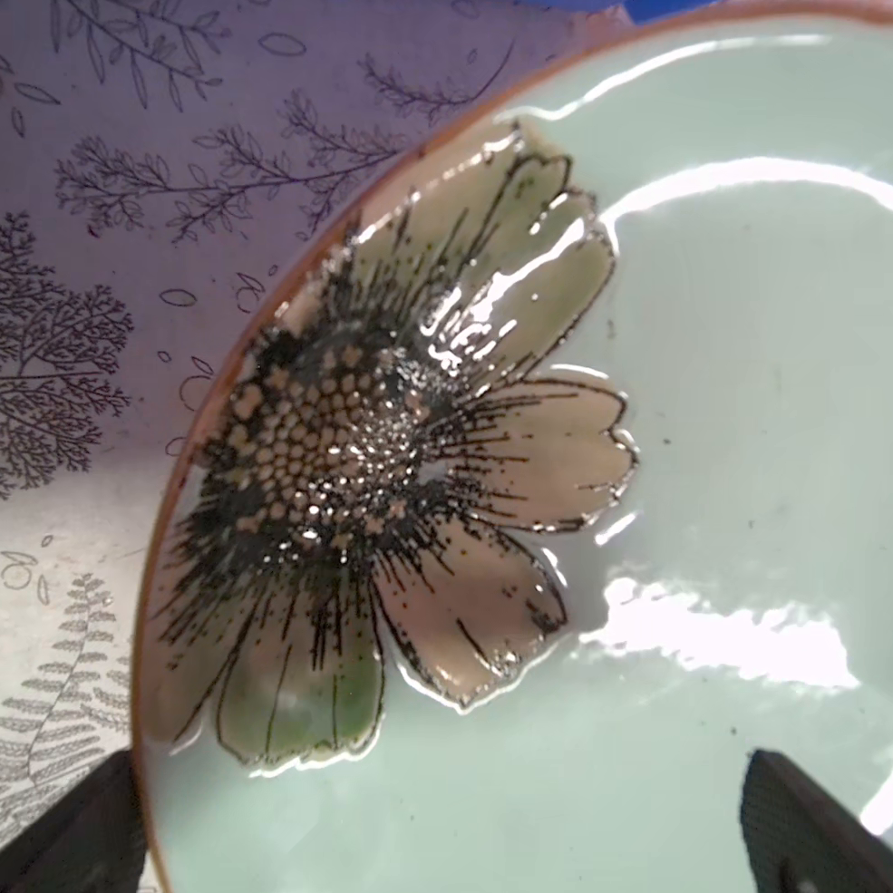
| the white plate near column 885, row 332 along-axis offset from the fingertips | 1.6 inches |
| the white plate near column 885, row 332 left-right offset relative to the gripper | 3.1 inches right |
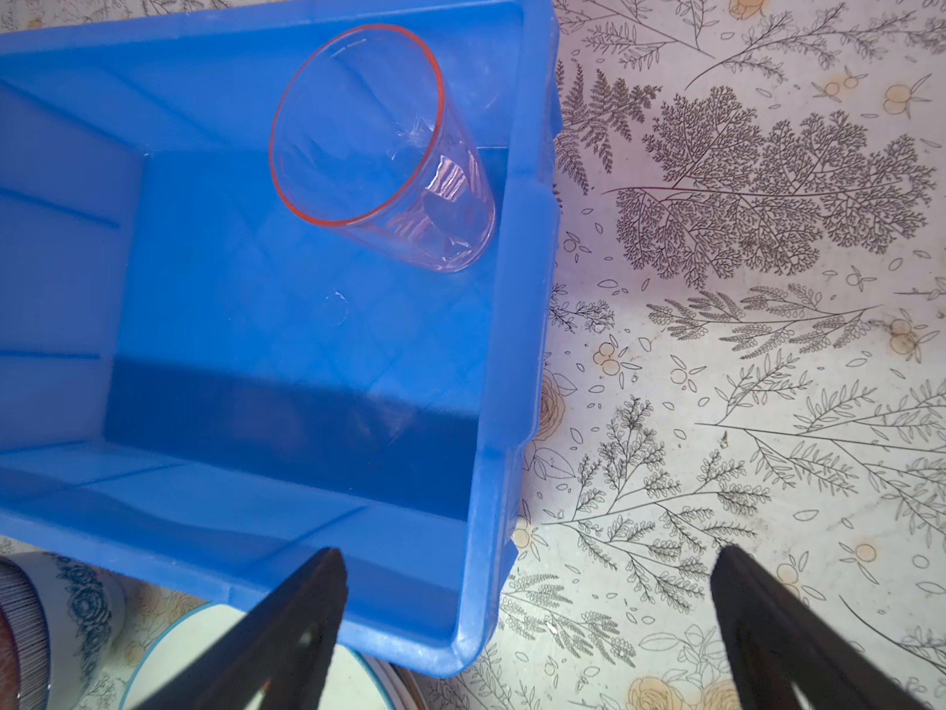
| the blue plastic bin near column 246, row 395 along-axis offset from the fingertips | 6.8 inches |
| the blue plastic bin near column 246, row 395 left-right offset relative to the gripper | 7.6 inches left |
